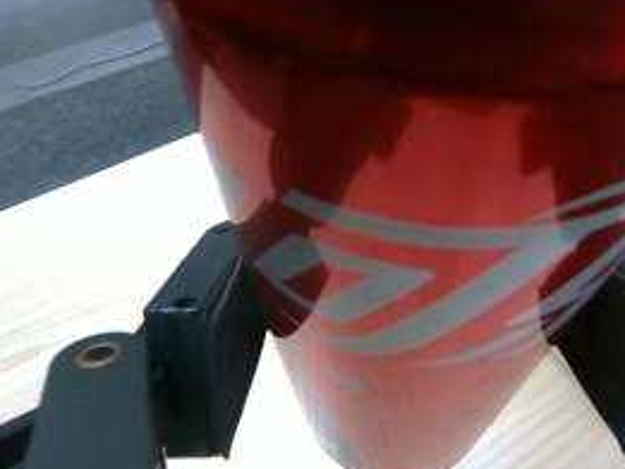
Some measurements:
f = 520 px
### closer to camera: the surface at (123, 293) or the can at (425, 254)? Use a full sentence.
Of the surface at (123, 293) and the can at (425, 254), the camera is closer to the can at (425, 254).

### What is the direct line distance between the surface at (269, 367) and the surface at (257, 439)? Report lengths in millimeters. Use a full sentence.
From the surface at (269, 367) to the surface at (257, 439) it is 37 millimeters.

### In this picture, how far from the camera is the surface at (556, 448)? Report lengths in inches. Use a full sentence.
The estimated depth of the surface at (556, 448) from the camera is 9.6 inches.

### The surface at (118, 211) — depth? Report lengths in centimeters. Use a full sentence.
The depth of the surface at (118, 211) is 35.2 centimeters.

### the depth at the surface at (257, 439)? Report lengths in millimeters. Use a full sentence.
The surface at (257, 439) is at a depth of 260 millimeters.

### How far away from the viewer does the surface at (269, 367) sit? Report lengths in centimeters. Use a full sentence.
The range from the camera to the surface at (269, 367) is 28.1 centimeters.

